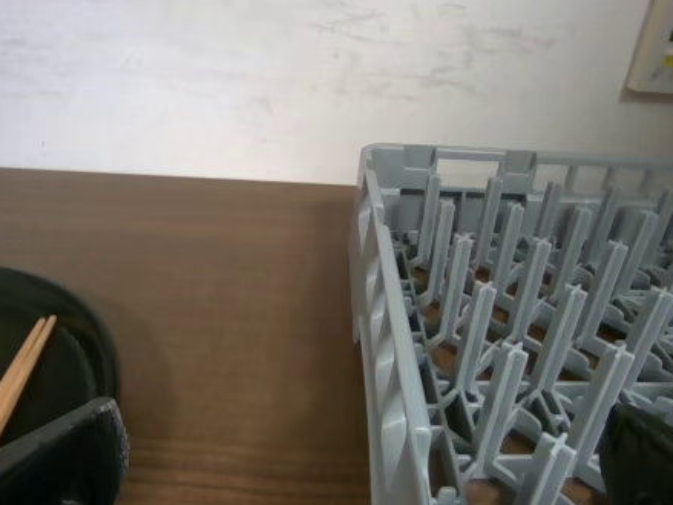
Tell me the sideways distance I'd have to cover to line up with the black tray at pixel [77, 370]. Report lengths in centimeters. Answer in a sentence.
Compared with the fingertips, the black tray at pixel [77, 370] sits off to the side by 18.5 cm left.
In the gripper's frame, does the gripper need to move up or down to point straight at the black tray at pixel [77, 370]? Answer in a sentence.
For pointing at the black tray at pixel [77, 370], the required vertical shift in the end effector's frame is down.
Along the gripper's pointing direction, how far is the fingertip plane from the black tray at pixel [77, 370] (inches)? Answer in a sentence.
Projected onto the approach axis, the distance from the fingertips to the black tray at pixel [77, 370] comes to 7.3 in.
